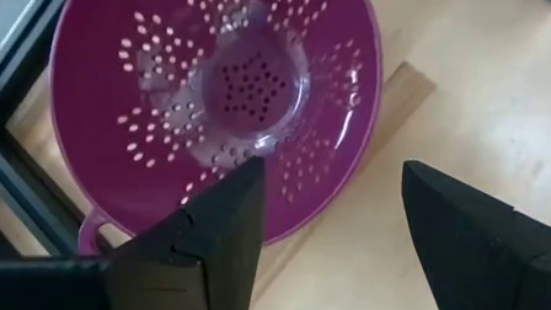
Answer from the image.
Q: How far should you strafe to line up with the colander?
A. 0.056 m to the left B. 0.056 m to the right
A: A. 0.056 m to the left
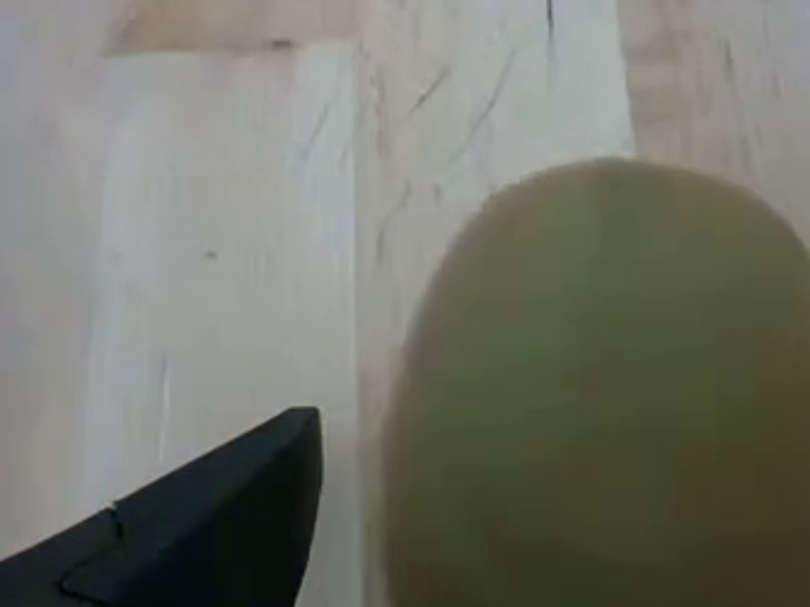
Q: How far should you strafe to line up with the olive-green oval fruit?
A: 0.003 m to the right.
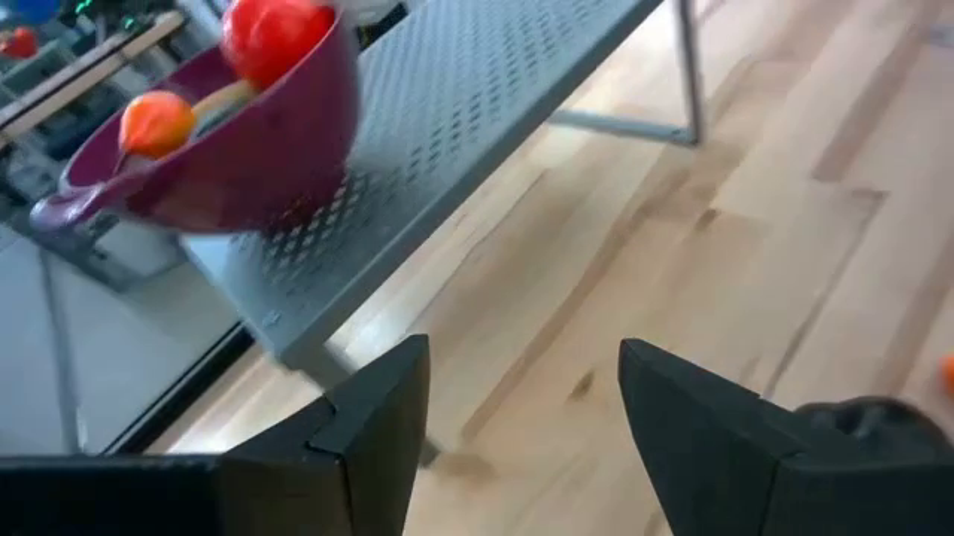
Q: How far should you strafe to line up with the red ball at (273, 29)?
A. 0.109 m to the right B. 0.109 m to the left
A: B. 0.109 m to the left
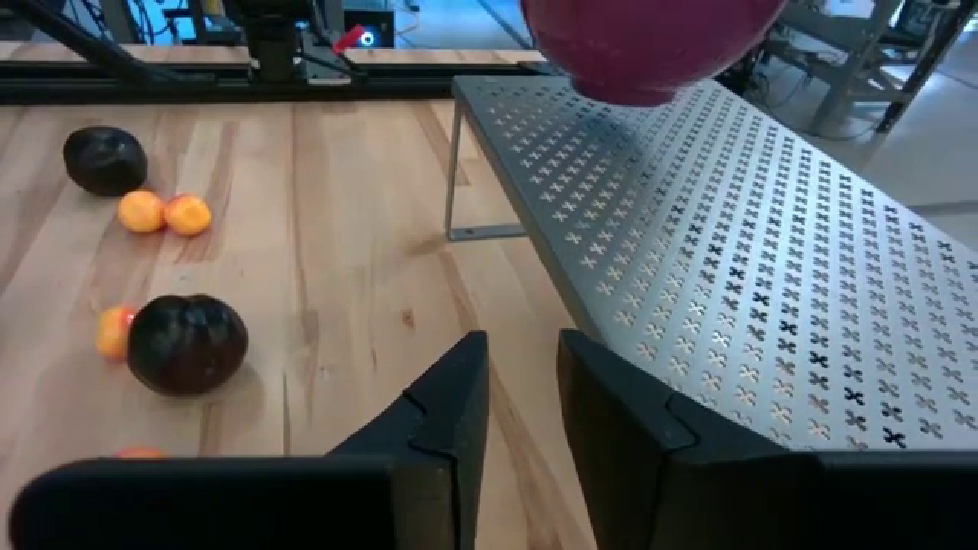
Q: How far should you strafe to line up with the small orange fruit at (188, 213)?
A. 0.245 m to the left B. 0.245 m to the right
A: A. 0.245 m to the left
